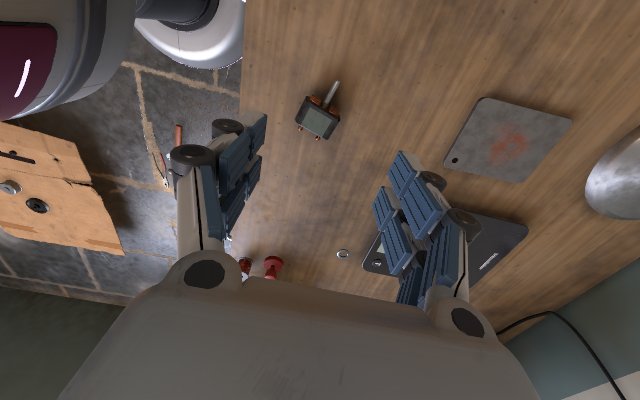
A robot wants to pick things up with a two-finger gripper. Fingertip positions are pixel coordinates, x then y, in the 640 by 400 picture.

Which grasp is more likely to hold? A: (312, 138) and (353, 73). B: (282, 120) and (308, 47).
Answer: A

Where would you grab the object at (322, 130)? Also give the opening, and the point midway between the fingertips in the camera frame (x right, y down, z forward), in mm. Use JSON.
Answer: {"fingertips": [[298, 88], [348, 119]], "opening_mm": 67, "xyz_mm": [5, -111, 273]}

